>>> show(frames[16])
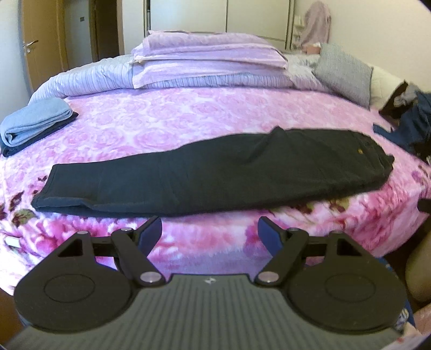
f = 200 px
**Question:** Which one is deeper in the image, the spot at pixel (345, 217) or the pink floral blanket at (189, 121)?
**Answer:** pink floral blanket at (189, 121)

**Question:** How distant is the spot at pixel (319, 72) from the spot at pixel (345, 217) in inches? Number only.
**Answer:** 39.6

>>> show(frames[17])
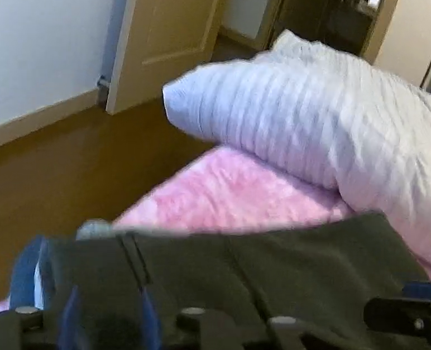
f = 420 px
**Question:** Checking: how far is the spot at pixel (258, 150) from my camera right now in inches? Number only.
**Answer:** 22.3

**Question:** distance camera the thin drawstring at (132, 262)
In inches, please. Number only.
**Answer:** 8.7

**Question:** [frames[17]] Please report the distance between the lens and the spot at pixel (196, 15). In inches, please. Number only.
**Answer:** 82.2

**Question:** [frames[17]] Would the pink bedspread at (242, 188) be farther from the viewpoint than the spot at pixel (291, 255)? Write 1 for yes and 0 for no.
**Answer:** 1

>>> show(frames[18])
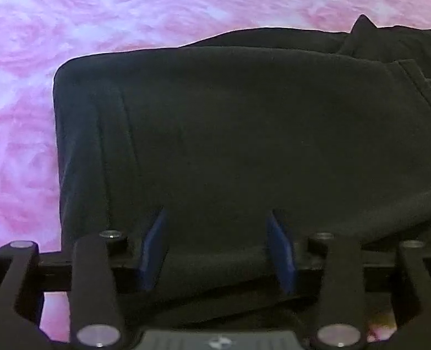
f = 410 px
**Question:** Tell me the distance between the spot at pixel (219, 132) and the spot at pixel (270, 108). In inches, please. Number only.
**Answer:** 1.5

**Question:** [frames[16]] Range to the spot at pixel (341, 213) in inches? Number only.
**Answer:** 12.5

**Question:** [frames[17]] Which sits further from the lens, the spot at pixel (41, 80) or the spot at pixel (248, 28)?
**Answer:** spot at pixel (248, 28)

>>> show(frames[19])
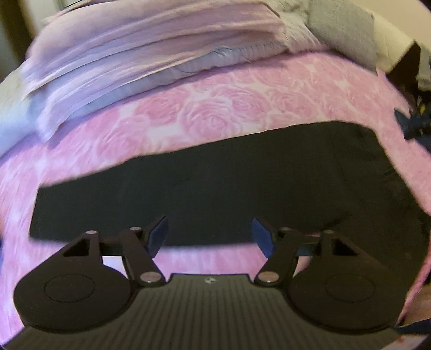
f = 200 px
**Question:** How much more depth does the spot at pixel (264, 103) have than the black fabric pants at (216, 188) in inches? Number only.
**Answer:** 4.9

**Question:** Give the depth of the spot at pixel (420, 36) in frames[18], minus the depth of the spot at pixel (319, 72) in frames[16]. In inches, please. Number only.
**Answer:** -24.1

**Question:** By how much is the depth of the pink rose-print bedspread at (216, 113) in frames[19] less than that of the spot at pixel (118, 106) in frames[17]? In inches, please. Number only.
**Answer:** 55.4

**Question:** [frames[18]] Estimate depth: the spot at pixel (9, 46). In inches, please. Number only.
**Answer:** 11.9

